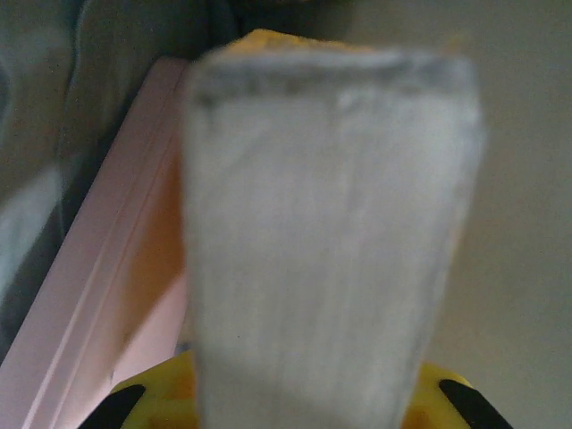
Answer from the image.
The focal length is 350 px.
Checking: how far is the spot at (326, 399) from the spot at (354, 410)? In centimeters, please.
Best guess: 0.5 centimetres.

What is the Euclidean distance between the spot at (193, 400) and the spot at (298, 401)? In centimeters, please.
~1.8 centimetres

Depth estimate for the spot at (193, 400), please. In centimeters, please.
About 5.8 centimetres.

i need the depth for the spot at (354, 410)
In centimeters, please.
5.4 centimetres from the camera.

